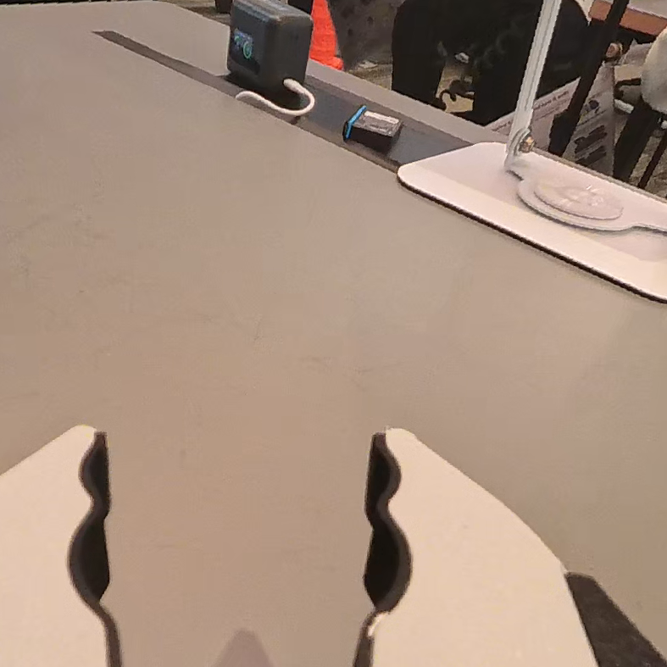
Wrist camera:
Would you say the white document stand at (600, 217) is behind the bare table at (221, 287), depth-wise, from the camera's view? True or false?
True.
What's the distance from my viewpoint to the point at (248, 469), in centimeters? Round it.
Looking through the camera, the point at (248, 469) is about 26 cm away.
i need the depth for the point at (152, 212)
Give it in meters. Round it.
The point at (152, 212) is at a depth of 0.43 m.
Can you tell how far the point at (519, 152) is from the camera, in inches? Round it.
In camera coordinates, the point at (519, 152) has a depth of 24 in.
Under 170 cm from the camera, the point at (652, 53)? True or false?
True.
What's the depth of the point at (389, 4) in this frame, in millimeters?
The point at (389, 4) has a depth from the camera of 3003 mm.
